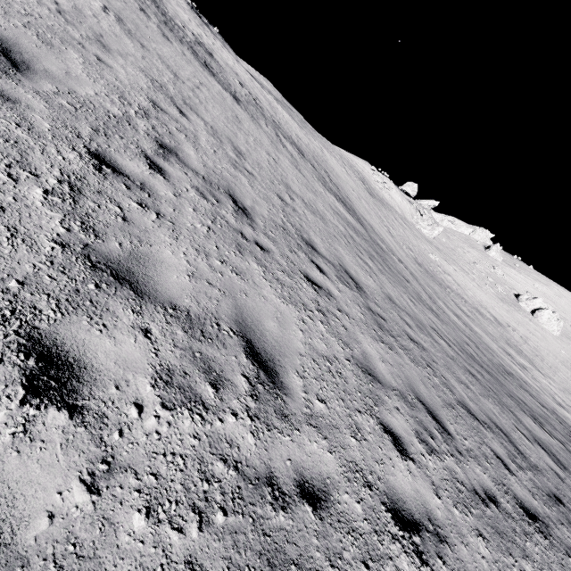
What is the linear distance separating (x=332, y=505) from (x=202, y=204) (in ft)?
15.6

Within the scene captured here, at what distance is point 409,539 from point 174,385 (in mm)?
2865

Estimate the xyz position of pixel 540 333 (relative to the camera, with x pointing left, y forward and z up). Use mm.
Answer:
(-35938, 40281, -6735)

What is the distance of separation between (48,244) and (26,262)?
1.04 feet

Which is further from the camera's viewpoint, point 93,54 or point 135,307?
point 93,54

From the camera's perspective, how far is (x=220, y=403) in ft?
8.51

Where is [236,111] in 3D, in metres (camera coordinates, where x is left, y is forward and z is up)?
(2.24, 13.13, 7.98)

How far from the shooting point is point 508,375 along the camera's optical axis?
1755 cm

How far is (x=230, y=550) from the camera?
6.14 ft

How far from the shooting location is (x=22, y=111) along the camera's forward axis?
142 inches

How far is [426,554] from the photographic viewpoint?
2930 mm

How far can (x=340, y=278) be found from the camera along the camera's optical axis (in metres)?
7.74

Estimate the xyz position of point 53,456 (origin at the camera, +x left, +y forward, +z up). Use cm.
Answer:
(133, 164, -98)

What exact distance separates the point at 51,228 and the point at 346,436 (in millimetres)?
3827

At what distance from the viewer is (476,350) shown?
1600 cm

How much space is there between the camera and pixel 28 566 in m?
1.32

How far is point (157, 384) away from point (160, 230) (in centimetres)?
220

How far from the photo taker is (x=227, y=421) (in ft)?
8.24

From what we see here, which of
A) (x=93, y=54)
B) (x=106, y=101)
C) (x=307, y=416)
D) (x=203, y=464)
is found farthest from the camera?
(x=93, y=54)

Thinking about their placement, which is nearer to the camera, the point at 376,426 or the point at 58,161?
the point at 58,161

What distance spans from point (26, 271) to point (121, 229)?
3.92ft

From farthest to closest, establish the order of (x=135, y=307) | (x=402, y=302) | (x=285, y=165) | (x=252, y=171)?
(x=285, y=165) → (x=402, y=302) → (x=252, y=171) → (x=135, y=307)

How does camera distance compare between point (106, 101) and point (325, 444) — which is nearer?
point (325, 444)
